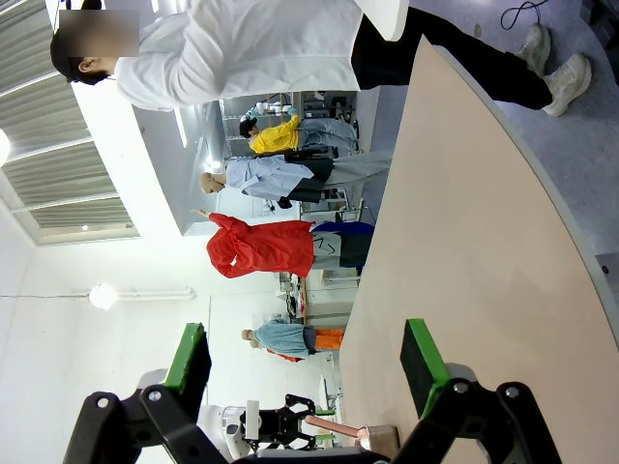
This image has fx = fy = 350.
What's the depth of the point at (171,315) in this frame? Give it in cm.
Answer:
475.2 centimetres.
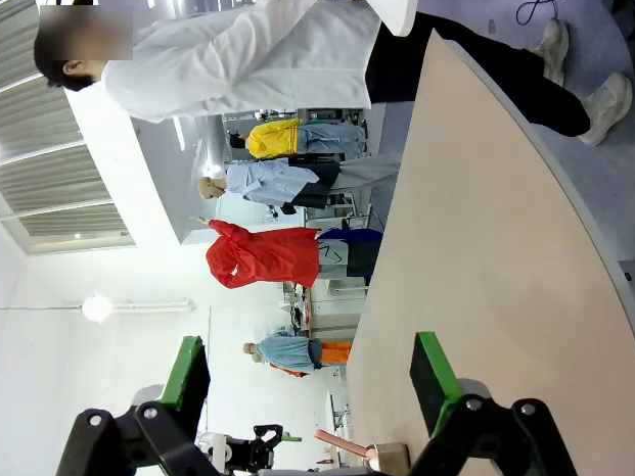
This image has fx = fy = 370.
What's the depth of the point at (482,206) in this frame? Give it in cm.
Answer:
32.2 centimetres.
